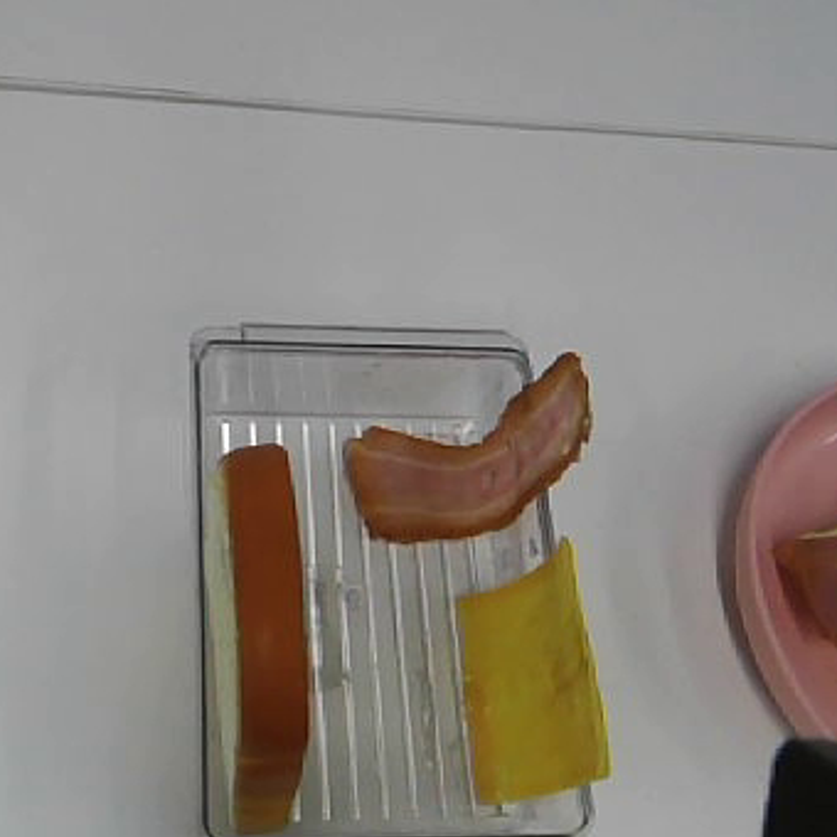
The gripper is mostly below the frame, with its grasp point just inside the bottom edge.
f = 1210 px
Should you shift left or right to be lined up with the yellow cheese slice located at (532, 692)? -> Right, no doubt.
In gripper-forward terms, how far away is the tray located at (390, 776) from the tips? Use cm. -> About 29.0 cm.
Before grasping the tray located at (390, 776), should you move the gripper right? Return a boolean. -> True
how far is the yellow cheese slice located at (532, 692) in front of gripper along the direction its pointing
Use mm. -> Around 288 mm to go.
